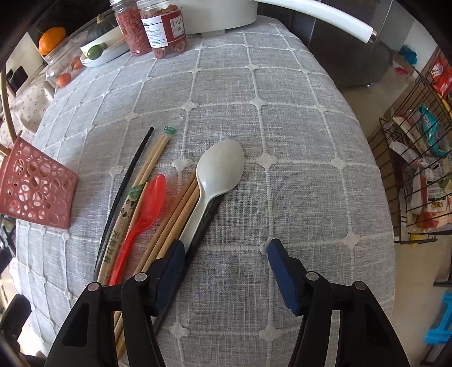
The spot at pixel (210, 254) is 0.0 cm above the tabletop.
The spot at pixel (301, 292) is 5.1 cm above the tabletop.
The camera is 12.8 cm above the tabletop.
